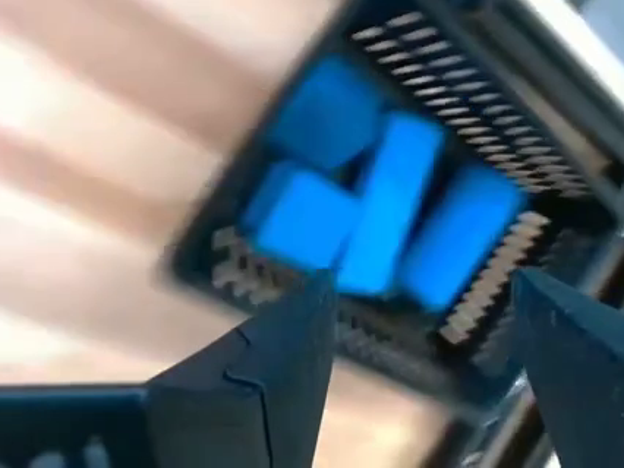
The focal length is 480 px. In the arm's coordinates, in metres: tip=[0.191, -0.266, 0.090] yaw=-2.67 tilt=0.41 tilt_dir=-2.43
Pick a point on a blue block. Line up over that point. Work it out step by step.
Blue block: pixel (393, 185)
Going straight down, the gripper lands at: (338, 209)
Gap right in the picture ~ 0.026 m
Gap up in the picture ~ 0.005 m
Picture right, in the arm's axes = (cos(yaw), sin(yaw)) = (cos(-2.67), sin(-2.67)) = (-0.891, -0.454)
Picture up, in the arm's axes = (-sin(yaw), cos(yaw)) = (0.454, -0.891)
Move = gap right * picture right + gap up * picture up = 0.026 * (-0.891, -0.454) + 0.005 * (0.454, -0.891) = (-0.021, -0.016) m
Target = tip + move = (0.191, -0.266) + (-0.021, -0.016) = (0.170, -0.282) m
Distance to move = sqrt((-0.021)**2 + (-0.016)**2) = 0.026 m
Lined up before the move (within 0.02 m)? 0.026 >= 0.02, so no
